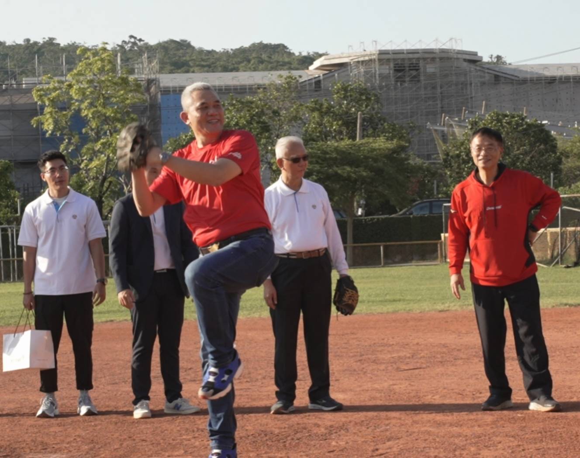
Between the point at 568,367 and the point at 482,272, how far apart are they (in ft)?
8.36

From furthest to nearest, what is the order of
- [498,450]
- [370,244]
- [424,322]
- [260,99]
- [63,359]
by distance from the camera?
1. [260,99]
2. [370,244]
3. [424,322]
4. [63,359]
5. [498,450]

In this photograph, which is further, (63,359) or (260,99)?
(260,99)

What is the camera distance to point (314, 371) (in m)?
7.61

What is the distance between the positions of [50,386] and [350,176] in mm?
35927

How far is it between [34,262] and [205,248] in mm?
3156

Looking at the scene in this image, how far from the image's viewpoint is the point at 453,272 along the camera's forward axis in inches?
298

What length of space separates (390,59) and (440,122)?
6889mm

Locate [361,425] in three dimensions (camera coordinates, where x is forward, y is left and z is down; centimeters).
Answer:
(671, -50, 138)

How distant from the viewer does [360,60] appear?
78750 millimetres

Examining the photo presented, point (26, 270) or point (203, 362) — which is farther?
point (26, 270)

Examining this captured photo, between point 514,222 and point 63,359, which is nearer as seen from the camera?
point 514,222

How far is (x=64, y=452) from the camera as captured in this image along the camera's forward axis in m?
6.17

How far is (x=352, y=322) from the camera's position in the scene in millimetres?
15016

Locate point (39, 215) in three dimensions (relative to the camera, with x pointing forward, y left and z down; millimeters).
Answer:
(7930, 2073, -114)

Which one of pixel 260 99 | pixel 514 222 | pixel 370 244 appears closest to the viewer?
pixel 514 222

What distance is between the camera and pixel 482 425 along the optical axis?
654cm

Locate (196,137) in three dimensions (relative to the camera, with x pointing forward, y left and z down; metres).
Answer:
(5.36, 0.52, -0.51)

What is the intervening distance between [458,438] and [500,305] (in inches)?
58.4

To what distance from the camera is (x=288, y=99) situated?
5372 cm

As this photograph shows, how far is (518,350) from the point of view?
287 inches

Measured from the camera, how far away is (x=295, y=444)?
620 cm

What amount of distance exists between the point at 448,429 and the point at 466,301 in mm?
12088
